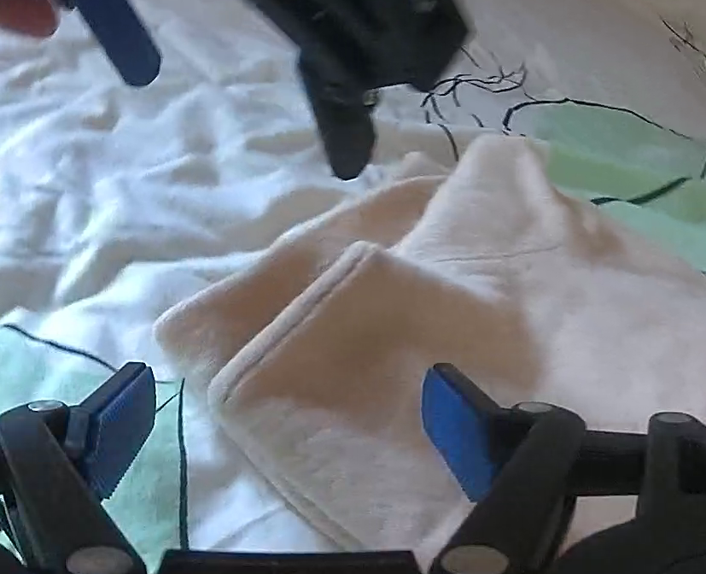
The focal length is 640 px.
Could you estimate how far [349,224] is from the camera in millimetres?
230

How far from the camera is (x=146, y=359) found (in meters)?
0.187

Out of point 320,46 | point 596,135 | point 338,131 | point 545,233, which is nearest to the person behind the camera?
point 320,46

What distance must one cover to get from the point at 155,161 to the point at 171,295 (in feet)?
0.255

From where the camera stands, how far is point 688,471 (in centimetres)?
8.2

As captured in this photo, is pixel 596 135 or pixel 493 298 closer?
pixel 493 298

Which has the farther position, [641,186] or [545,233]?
[641,186]

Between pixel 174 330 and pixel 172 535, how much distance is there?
0.195 ft

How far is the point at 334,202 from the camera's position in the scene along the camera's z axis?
0.908 feet

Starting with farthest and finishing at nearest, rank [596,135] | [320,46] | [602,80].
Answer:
[602,80]
[596,135]
[320,46]

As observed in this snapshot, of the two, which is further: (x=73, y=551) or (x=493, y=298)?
(x=493, y=298)

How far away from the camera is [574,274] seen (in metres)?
0.231

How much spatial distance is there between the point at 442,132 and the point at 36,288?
0.237m

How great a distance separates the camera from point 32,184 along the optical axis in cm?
22.4

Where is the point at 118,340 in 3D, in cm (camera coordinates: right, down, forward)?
(-7.2, 1.7, 18.8)

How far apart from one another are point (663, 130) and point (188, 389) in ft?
1.530

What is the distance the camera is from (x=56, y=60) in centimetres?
29.5

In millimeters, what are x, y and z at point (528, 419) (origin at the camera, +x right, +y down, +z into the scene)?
(28, 21, 98)

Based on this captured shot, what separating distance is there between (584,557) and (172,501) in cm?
12.4

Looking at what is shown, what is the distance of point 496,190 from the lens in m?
0.249

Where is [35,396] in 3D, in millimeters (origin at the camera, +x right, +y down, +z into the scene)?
(-88, 33, 162)

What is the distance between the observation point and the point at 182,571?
58 millimetres

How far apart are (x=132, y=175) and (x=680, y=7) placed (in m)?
0.875
